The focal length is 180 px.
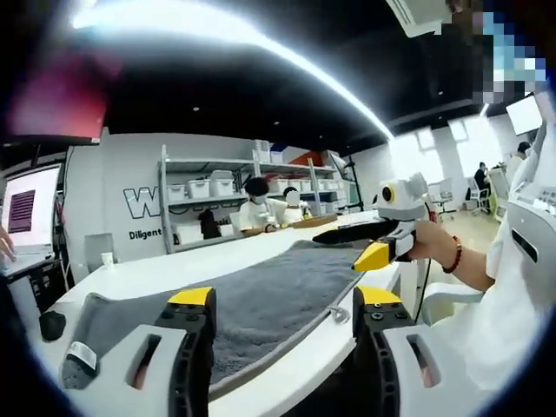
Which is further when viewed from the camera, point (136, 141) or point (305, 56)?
point (136, 141)

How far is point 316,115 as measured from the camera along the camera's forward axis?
3382 mm

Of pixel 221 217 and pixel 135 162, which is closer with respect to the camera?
pixel 135 162

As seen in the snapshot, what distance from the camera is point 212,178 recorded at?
97.85 inches

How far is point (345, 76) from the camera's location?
7.663 ft

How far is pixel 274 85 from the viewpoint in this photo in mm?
2366

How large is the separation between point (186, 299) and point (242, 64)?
8.538ft

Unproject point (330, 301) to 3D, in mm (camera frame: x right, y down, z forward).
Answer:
(72, 136, 236)

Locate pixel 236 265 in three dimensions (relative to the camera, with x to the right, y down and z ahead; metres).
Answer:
(-0.144, 0.187, 0.568)

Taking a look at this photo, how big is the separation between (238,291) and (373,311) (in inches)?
12.14

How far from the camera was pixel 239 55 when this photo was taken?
163.1 centimetres

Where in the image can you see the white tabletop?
(165, 269)

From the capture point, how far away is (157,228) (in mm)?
2300

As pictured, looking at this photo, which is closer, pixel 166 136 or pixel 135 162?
pixel 135 162

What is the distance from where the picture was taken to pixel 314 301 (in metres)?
0.245

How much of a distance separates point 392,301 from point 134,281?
0.673 m

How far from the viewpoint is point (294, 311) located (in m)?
0.227

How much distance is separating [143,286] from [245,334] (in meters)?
0.411
